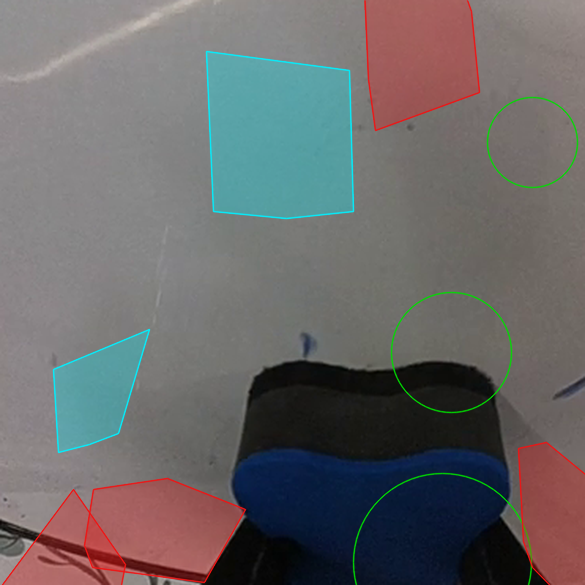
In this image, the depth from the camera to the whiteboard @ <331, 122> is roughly 6.4 cm.
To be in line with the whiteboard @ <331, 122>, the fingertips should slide 0.5 cm to the left.
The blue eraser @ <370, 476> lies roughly 3.4 cm from the fingertips.
